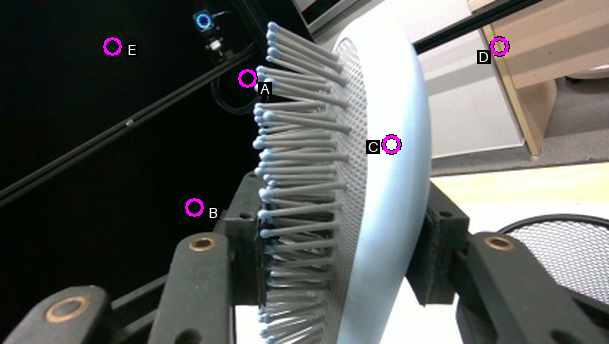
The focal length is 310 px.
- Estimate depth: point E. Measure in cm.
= 112.9
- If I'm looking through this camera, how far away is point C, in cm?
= 6.5
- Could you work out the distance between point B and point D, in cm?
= 136.1
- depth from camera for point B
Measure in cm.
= 132.6
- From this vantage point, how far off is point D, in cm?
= 116.6
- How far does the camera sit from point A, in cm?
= 148.4
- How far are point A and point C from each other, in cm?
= 151.3
